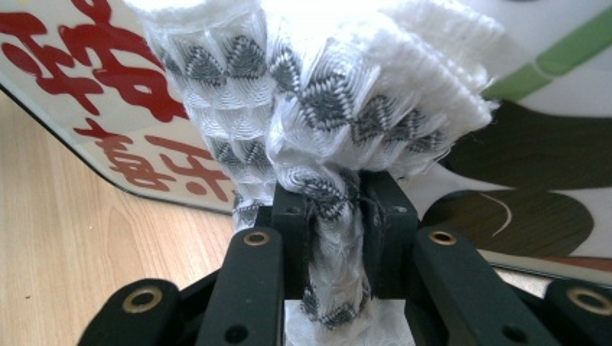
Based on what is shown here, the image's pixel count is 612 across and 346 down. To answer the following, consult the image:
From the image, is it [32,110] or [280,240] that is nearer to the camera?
[280,240]

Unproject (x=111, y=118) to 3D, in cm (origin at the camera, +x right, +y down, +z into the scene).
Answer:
(-9.0, -2.5, 14.5)

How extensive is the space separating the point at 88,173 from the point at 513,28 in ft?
0.950

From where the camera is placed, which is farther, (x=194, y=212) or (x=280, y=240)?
(x=194, y=212)

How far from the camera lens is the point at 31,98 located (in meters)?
0.152

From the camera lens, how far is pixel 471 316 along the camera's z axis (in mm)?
50

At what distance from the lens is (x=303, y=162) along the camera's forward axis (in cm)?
7.9

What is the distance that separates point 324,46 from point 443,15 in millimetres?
23

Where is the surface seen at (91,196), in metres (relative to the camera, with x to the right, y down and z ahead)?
(-0.165, 0.019, 0.241)

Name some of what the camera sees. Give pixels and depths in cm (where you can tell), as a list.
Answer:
- cloth (318,108): 7.0 cm
- board (556,144)

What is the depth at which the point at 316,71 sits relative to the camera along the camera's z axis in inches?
2.59

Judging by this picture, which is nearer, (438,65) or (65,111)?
(438,65)

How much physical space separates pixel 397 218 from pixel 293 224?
0.079 ft

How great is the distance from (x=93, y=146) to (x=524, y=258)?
0.730 ft

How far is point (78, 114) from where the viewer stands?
15.1cm

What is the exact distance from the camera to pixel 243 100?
0.268ft

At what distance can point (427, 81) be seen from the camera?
0.215 ft

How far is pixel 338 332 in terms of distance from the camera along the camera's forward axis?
8.7 centimetres
